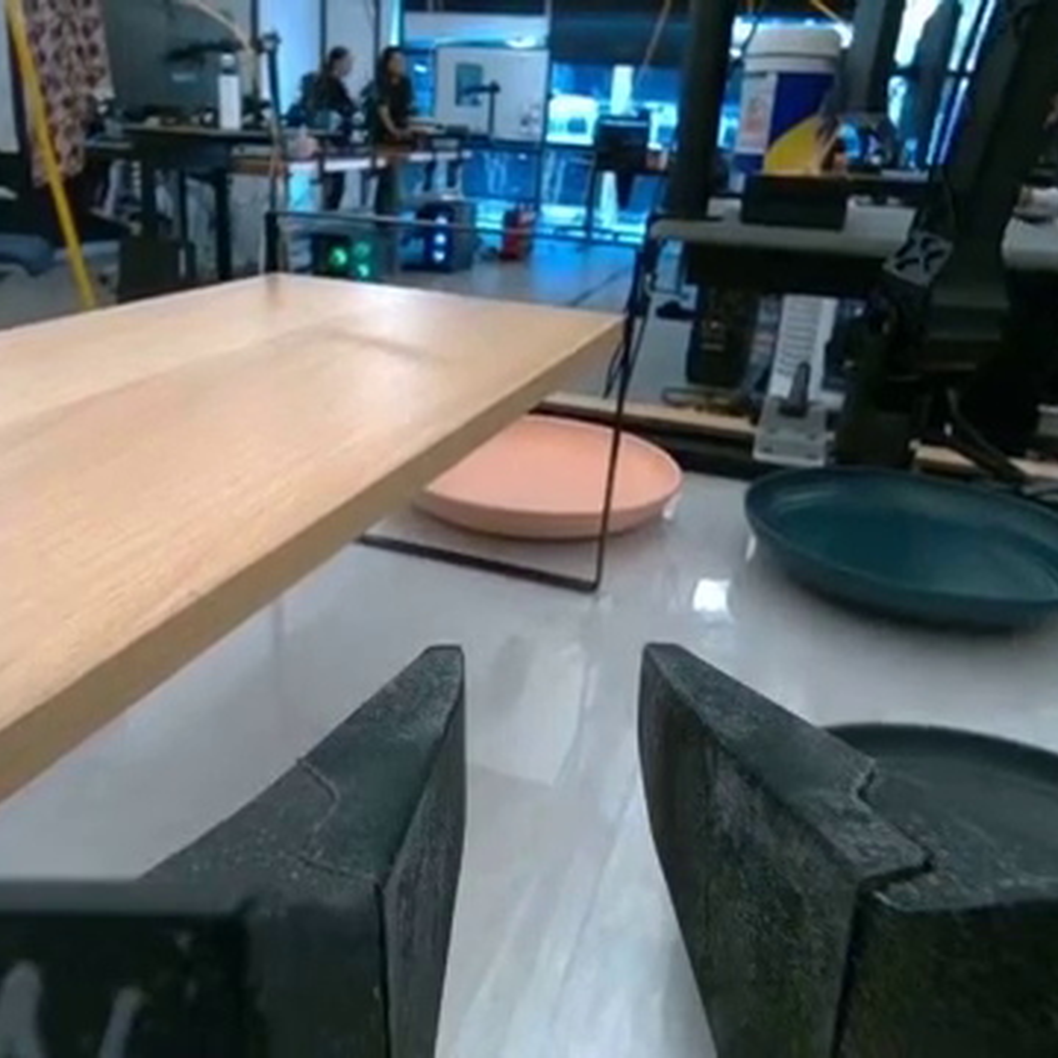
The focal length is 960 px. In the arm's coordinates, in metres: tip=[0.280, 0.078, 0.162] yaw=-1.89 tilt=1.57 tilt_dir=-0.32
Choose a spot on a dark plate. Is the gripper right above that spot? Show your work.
Dark plate: at (1050, 806)
Going straight down, the gripper lands at: (534, 930)
Gap right in the image ≈ 0.204 m
Gap up in the image ≈ 0.188 m
Image right, in the arm's axes = (cos(yaw), sin(yaw)) = (cos(-1.89), sin(-1.89)) = (-0.314, -0.949)
Image up, in the arm's axes = (-sin(yaw), cos(yaw)) = (0.949, -0.314)
Move = gap right × image right + gap up × image up = 0.204 × (-0.314, -0.949) + 0.188 × (0.949, -0.314) = (0.114, -0.253) m
Goal = tip + move = (0.280, 0.078) + (0.114, -0.253) = (0.394, -0.175) m
Length of the move = √(0.114² + (-0.253)²) = 0.277 m
Lined up (within 0.02 m)? 0.277 ≥ 0.02, so no
